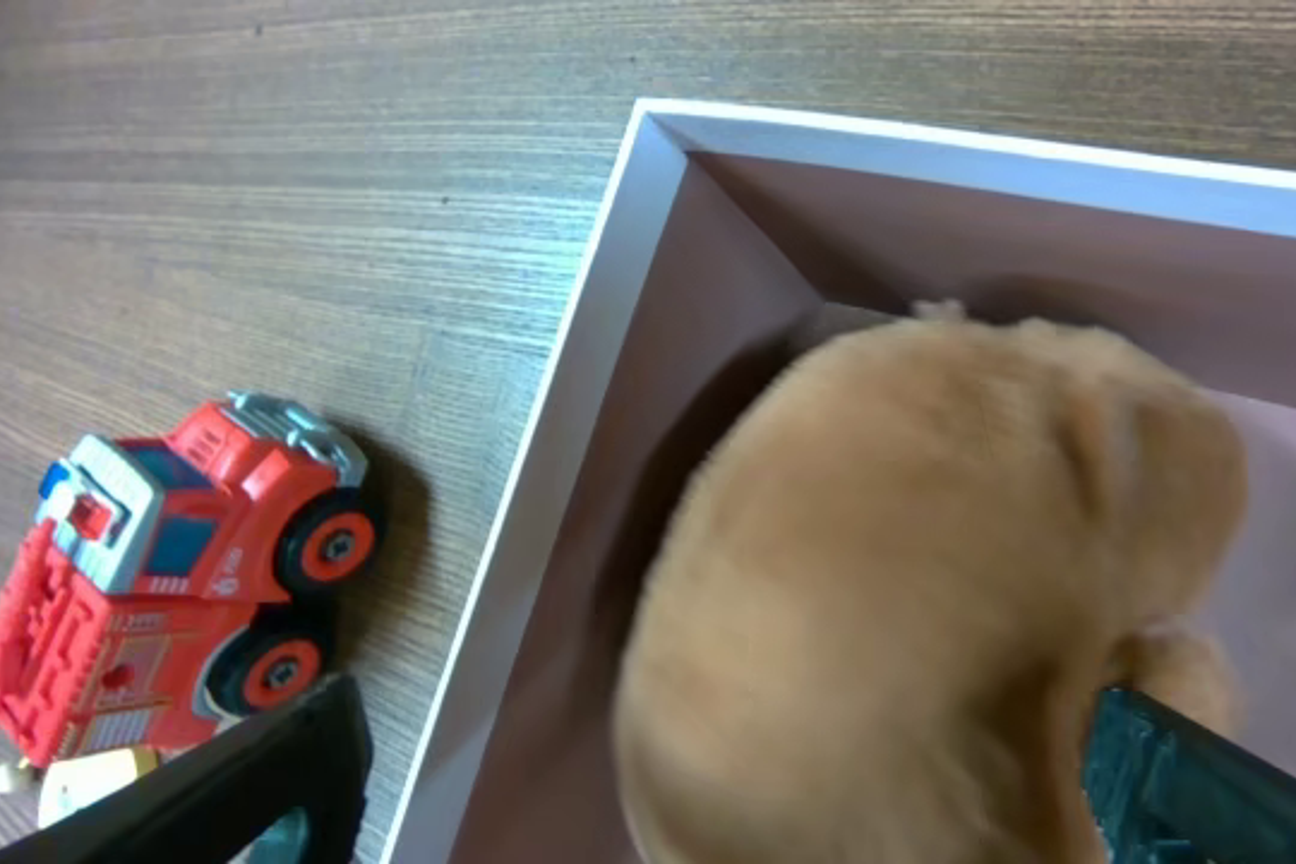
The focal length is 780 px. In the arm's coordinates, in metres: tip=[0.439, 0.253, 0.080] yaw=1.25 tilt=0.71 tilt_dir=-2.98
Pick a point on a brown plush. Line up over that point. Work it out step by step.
Brown plush: at (966, 505)
Going straight down, the gripper lands at: (770, 702)
Offset right in the image ≈ 0.026 m
Offset up in the image ≈ 0.027 m
Image right, in the arm's axes = (cos(yaw), sin(yaw)) = (cos(1.25), sin(1.25)) = (0.315, 0.949)
Image up, in the arm's axes = (-sin(yaw), cos(yaw)) = (-0.949, 0.315)
Move = offset right × image right + offset up × image up = 0.026 × (0.315, 0.949) + 0.027 × (-0.949, 0.315) = (-0.017, 0.033) m
Target = tip + move = (0.439, 0.253) + (-0.017, 0.033) = (0.422, 0.286) m
Length of the move = √((-0.017)² + 0.033²) = 0.037 m
Lined up before the move (within 0.02 m)? 0.037 ≥ 0.02, so no
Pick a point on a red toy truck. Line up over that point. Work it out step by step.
Red toy truck: at (159, 632)
Going straight down, the gripper lands at: (770, 702)
Offset right in the image ≈ -0.176 m
Offset up in the image ≈ 0.000 m
Image right, in the arm's axes = (cos(yaw), sin(yaw)) = (cos(1.25), sin(1.25)) = (0.315, 0.949)
Image up, in the arm's axes = (-sin(yaw), cos(yaw)) = (-0.949, 0.315)
Move = offset right × image right + offset up × image up = -0.176 × (0.315, 0.949) + 0.000 × (-0.949, 0.315) = (-0.055, -0.167) m
Target = tip + move = (0.439, 0.253) + (-0.055, -0.167) = (0.384, 0.086) m
Length of the move = √((-0.055)² + (-0.167)²) = 0.176 m
Lined up before the move (within 0.02 m)? 0.176 ≥ 0.02, so no
